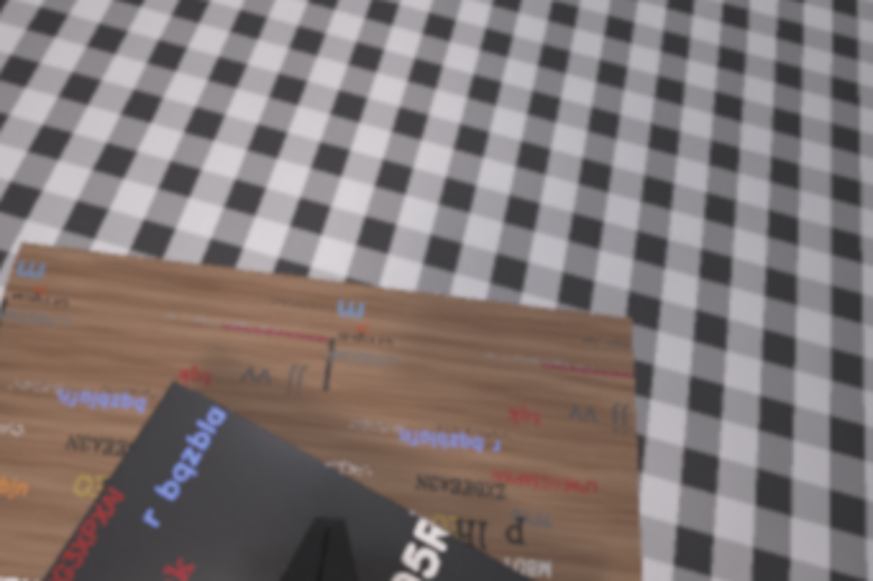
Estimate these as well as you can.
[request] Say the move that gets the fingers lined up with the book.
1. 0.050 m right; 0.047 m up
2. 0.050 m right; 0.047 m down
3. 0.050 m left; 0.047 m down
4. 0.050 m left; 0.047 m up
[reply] 3. 0.050 m left; 0.047 m down
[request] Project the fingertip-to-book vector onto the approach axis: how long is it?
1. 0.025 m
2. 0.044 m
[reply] 2. 0.044 m
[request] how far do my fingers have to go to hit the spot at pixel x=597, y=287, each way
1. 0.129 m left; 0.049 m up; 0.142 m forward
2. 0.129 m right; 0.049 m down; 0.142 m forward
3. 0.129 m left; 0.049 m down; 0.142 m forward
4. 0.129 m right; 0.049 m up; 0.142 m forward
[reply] 4. 0.129 m right; 0.049 m up; 0.142 m forward
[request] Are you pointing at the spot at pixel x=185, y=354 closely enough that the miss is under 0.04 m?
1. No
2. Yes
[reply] 1. No
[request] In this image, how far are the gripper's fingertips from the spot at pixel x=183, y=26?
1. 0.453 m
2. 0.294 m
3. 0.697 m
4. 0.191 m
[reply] 2. 0.294 m
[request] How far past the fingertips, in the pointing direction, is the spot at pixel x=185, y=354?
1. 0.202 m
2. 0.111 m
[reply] 2. 0.111 m
